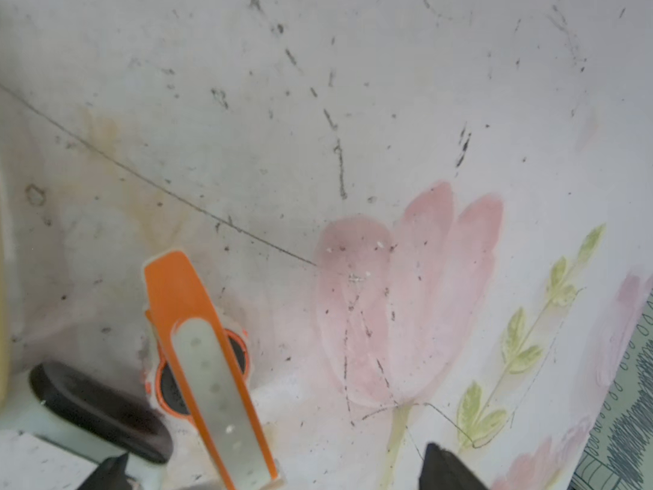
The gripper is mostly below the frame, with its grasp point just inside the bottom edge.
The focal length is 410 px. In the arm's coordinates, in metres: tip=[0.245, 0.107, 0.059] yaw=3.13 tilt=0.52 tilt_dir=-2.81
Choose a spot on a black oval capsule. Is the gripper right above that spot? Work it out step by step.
Black oval capsule: at (103, 418)
Spot straight below the gripper: (263, 456)
Error right in the image ≈ -0.034 m
Error up in the image ≈ 0.008 m
Image right, in the arm's axes = (cos(yaw), sin(yaw)) = (cos(3.13), sin(3.13)) = (-1.000, 0.012)
Image up, in the arm's axes = (-sin(yaw), cos(yaw)) = (-0.012, -1.000)
Move = error right * image right + error up * image up = -0.034 * (-1.000, 0.012) + 0.008 * (-0.012, -1.000) = (0.034, -0.008) m
Goal = tip + move = (0.245, 0.107) + (0.034, -0.008) = (0.279, 0.099) m
Length of the move = sqrt(0.034^2 + (-0.008)^2) = 0.035 m
Lined up (within 0.02 m)? 0.035 >= 0.02, so no
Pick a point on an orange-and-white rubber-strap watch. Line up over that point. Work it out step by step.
Orange-and-white rubber-strap watch: at (208, 369)
Spot straight below the gripper: (263, 456)
Error right in the image ≈ -0.011 m
Error up in the image ≈ 0.025 m
Image right, in the arm's axes = (cos(yaw), sin(yaw)) = (cos(3.13), sin(3.13)) = (-1.000, 0.012)
Image up, in the arm's axes = (-sin(yaw), cos(yaw)) = (-0.012, -1.000)
Move = error right * image right + error up * image up = -0.011 * (-1.000, 0.012) + 0.025 * (-0.012, -1.000) = (0.011, -0.025) m
Goal = tip + move = (0.245, 0.107) + (0.011, -0.025) = (0.256, 0.082) m
Length of the move = sqrt(0.011^2 + (-0.025)^2) = 0.027 m
Lined up already (within 0.02 m)? 0.027 >= 0.02, so no
